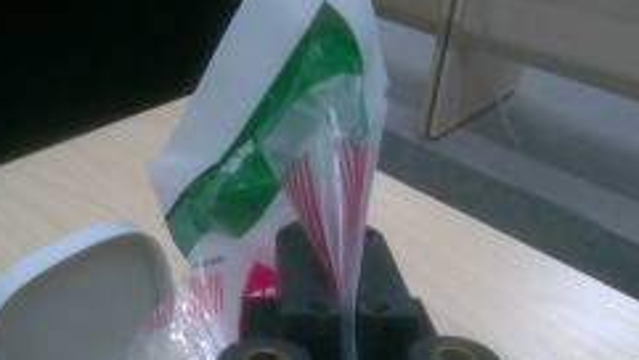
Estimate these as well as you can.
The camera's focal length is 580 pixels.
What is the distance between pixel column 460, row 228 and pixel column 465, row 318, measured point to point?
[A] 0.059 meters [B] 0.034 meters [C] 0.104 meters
[C] 0.104 meters
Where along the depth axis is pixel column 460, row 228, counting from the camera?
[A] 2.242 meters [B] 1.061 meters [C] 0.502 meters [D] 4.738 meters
[C] 0.502 meters
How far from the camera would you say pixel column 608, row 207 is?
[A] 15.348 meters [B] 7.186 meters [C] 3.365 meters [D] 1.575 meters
[D] 1.575 meters
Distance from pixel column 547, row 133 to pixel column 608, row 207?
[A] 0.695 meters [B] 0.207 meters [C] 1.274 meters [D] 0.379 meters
[D] 0.379 meters
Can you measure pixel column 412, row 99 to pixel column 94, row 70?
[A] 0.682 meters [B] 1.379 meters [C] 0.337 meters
[B] 1.379 meters
